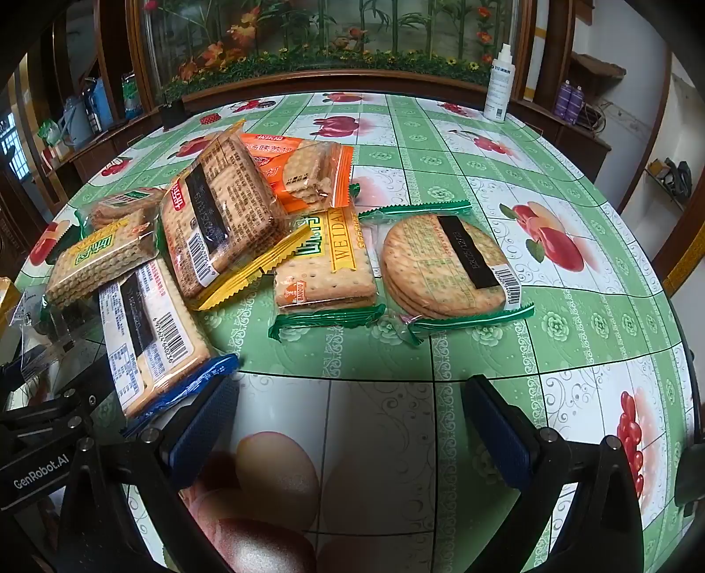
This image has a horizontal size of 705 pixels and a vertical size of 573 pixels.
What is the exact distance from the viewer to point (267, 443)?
9.7cm

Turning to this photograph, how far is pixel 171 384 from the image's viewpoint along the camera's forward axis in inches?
3.66

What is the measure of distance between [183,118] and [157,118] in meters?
0.89

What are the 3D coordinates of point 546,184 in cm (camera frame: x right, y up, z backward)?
(23.4, 13.5, -23.9)

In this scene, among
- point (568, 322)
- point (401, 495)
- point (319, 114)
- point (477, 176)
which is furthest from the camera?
point (319, 114)

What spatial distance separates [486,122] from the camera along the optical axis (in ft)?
1.21

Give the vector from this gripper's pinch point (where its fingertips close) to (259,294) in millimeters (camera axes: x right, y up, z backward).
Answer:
(-50, 39, -13)

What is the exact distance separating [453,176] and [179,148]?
37.8cm

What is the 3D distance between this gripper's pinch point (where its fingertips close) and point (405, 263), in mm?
60

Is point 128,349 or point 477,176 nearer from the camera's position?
point 128,349

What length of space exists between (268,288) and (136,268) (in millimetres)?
89

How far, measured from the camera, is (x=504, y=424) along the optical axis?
71 millimetres

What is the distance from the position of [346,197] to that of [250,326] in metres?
0.08

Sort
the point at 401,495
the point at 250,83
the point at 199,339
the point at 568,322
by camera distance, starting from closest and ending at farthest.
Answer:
1. the point at 401,495
2. the point at 199,339
3. the point at 568,322
4. the point at 250,83

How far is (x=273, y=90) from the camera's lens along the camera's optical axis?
871 mm

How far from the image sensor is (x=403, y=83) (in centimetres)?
85.3

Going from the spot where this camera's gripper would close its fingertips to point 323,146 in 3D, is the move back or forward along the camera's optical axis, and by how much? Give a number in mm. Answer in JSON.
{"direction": "forward", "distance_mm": 22}

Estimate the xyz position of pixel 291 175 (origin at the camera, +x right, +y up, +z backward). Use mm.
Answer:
(-32, 67, -136)

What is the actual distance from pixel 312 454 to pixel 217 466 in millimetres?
42

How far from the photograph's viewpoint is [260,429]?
100 millimetres

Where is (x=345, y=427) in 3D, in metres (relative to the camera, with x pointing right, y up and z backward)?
(-0.002, -0.052, -0.102)

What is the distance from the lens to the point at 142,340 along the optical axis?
0.334 feet

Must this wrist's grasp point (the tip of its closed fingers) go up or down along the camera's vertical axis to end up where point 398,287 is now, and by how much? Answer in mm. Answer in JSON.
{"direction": "up", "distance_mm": 41}

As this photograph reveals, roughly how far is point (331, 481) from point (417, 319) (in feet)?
0.25

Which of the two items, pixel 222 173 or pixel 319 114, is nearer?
pixel 222 173

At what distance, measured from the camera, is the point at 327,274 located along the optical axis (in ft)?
0.40

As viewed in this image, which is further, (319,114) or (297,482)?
(319,114)
